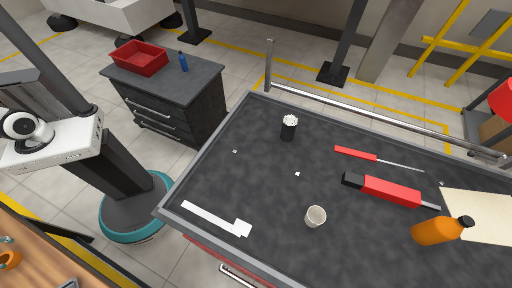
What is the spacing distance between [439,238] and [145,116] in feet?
7.273

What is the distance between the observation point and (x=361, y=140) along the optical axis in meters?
1.042

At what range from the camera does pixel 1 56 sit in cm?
316.4

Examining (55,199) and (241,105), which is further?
(55,199)

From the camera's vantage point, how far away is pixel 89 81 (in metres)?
2.842

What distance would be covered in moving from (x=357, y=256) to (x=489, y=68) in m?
4.121

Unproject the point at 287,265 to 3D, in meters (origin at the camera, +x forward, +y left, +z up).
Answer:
(0.712, -0.112, -0.434)

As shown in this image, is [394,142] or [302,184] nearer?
[302,184]

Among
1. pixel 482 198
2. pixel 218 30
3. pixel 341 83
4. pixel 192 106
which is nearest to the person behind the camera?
pixel 482 198

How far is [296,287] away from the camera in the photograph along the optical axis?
65.8cm

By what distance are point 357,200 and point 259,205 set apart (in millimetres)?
421

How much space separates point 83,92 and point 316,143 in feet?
10.551

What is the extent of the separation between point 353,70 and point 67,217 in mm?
3881

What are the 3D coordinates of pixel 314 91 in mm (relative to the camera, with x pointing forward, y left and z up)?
(2792, -819, 735)

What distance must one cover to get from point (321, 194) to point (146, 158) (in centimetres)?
191.9

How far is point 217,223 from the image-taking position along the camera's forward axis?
78.7 cm

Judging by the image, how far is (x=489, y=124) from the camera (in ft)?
7.185

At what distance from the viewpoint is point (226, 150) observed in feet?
3.256

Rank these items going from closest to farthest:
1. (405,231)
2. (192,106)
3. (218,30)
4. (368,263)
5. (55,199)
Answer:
1. (368,263)
2. (405,231)
3. (192,106)
4. (55,199)
5. (218,30)

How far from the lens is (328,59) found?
325.7 centimetres

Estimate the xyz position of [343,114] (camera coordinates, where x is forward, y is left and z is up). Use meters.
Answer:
(2.543, -1.115, 0.376)

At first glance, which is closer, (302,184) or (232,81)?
(302,184)

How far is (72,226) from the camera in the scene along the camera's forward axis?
1720 mm
